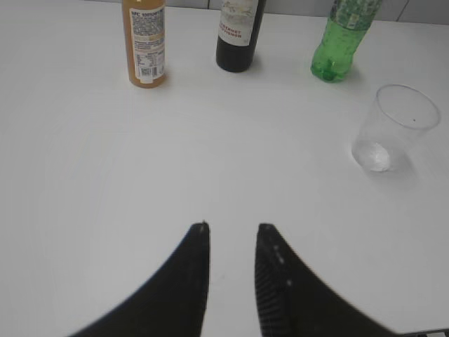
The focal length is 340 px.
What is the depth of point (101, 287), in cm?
30.3
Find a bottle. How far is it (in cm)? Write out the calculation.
Location: (351, 17)
Edge pixels: (326, 27), (358, 43)
Apparent span = sqrt((358 - 326)^2 + (43 - 27)^2) = 36 px
Physical span ≈ 5.1 cm
Depth = focal length * physical span / apparent span = 340 * 5.1 / 36 = 48.2 cm
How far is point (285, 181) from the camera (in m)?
0.41
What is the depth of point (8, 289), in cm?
29.2
